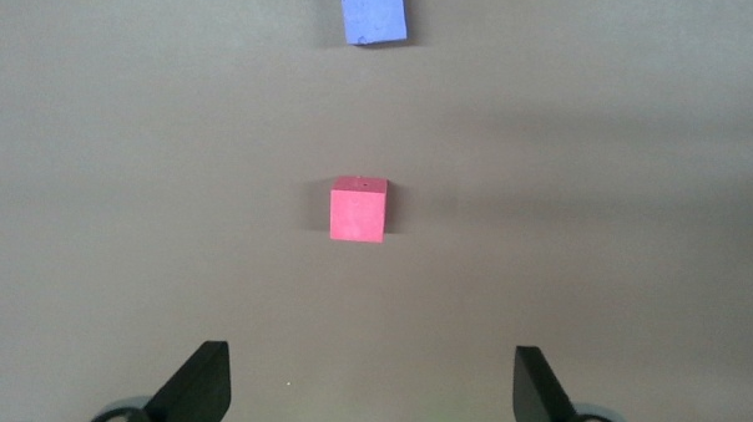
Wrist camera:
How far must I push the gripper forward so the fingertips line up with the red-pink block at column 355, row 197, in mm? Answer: 375
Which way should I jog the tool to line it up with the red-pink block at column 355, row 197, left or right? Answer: left
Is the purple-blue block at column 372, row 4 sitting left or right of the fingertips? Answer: left
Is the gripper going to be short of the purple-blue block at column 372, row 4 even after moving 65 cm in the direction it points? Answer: no
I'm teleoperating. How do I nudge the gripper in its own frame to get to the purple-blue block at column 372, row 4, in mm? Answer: left 21, up 220 and forward 337
